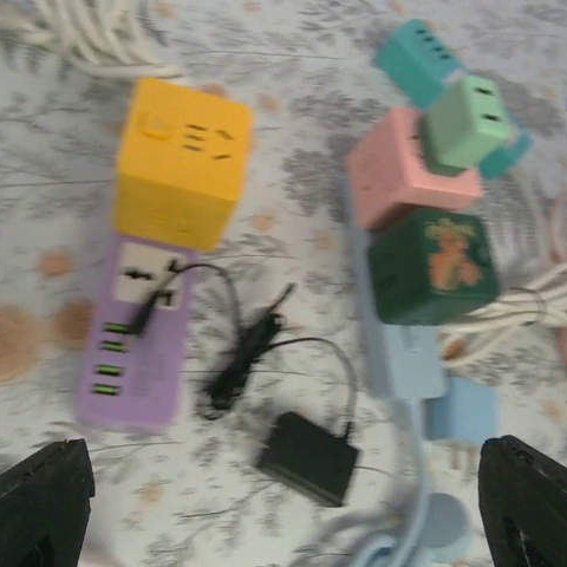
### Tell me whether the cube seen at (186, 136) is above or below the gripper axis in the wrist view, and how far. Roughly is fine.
3 cm up

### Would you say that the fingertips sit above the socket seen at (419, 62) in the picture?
no

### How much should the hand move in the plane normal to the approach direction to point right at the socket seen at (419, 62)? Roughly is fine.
12 cm to the right, then 6 cm up

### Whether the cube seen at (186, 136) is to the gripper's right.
no

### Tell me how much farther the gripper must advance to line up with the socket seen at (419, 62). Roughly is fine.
41 cm

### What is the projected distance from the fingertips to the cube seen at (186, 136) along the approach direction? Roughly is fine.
18 cm

